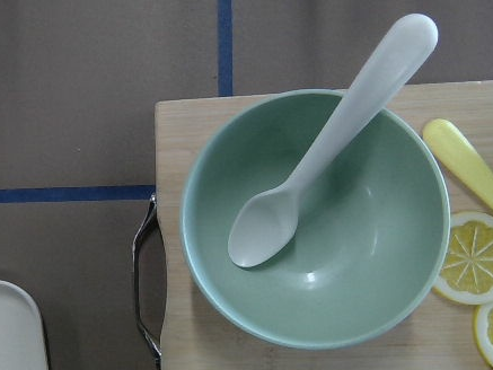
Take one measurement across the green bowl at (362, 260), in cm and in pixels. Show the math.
Physical size ≈ 13.4 cm
Opposite edges: (189, 177), (440, 265)
Apparent size = √((440 - 189)² + (265 - 177)²) = 266 px
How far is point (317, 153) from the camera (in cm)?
27.7
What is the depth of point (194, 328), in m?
0.341
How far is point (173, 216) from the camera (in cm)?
34.8
